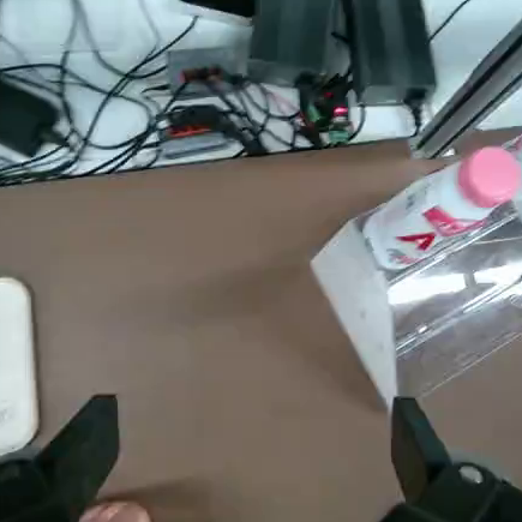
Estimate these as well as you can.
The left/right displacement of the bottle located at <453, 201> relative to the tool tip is 13 cm to the right.
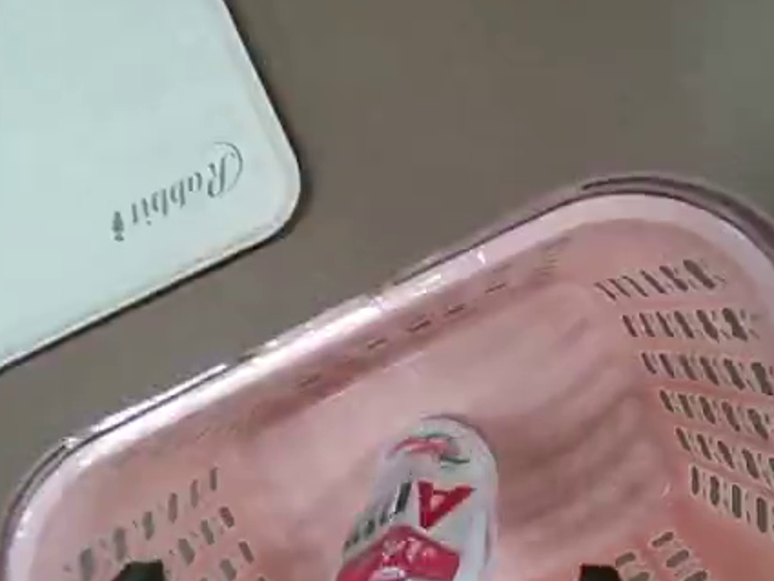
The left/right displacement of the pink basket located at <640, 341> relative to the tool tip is 12 cm to the right.
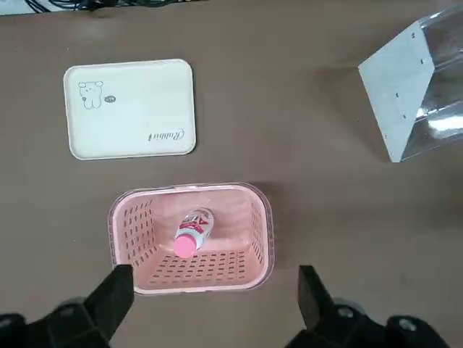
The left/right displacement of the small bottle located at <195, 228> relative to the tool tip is 6 cm to the left.
